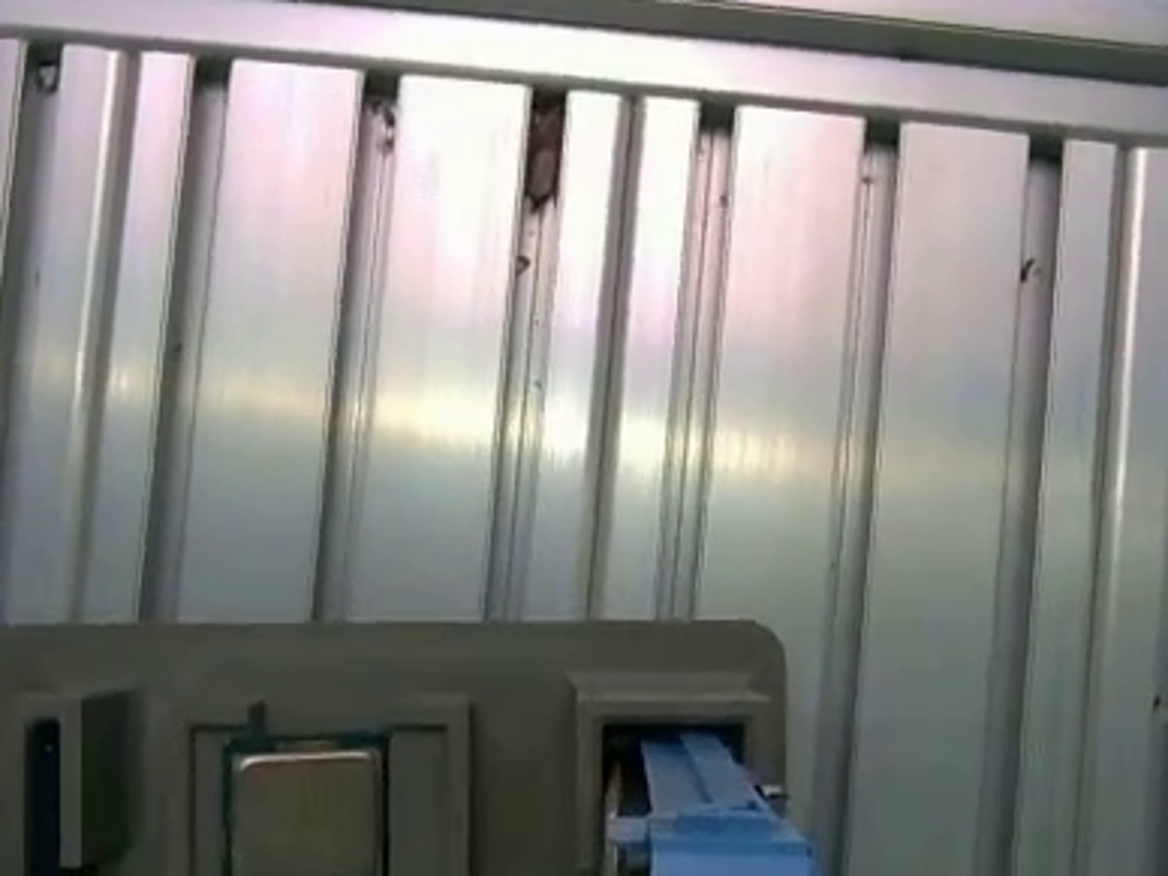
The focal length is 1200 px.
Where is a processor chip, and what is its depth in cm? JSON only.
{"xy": [308, 820], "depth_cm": 25.8}
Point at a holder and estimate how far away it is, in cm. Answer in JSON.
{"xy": [7, 696], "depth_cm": 26.4}
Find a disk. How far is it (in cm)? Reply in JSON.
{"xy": [711, 850], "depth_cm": 13.1}
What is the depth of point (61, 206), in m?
0.280
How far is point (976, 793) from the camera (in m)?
0.281
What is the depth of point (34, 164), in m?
0.282
